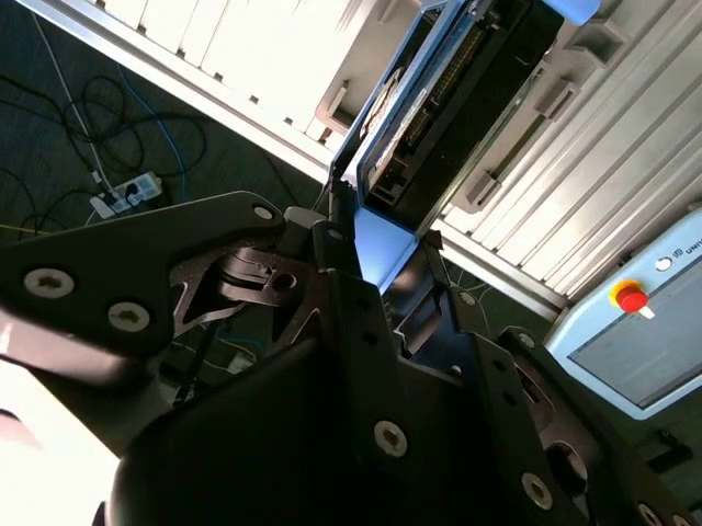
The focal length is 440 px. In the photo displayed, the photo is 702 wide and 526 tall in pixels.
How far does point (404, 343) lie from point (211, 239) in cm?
6.5

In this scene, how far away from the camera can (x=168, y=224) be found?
0.088m

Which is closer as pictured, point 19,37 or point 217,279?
point 217,279

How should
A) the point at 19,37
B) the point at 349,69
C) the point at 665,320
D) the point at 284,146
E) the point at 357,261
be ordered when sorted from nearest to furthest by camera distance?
the point at 357,261
the point at 349,69
the point at 284,146
the point at 665,320
the point at 19,37

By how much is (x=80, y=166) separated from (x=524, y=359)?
1515mm

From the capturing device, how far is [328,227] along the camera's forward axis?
4.60 inches

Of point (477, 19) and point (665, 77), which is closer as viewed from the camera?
point (477, 19)

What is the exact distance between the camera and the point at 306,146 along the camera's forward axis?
458 mm

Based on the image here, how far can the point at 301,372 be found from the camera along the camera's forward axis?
0.077 m

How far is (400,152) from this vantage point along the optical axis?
0.437ft

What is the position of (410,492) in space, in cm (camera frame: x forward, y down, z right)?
(6.4, 3.4, 0.9)

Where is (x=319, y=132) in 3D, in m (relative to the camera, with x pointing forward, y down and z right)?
(0.449, -0.133, -0.031)

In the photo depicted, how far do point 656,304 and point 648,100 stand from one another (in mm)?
234

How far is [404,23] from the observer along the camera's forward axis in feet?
1.282

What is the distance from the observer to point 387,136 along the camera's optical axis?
5.66 inches

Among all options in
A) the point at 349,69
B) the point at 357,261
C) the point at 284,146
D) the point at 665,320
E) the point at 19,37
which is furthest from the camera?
the point at 19,37

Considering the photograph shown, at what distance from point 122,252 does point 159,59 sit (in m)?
0.418

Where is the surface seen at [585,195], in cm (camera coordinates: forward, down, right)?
(47.8, -7.2, 26.2)

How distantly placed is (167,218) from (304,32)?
1.236 ft

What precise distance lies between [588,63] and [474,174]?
0.458 feet

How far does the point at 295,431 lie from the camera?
0.066 metres

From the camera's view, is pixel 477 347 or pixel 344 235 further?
pixel 344 235

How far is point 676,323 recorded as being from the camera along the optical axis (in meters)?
0.521
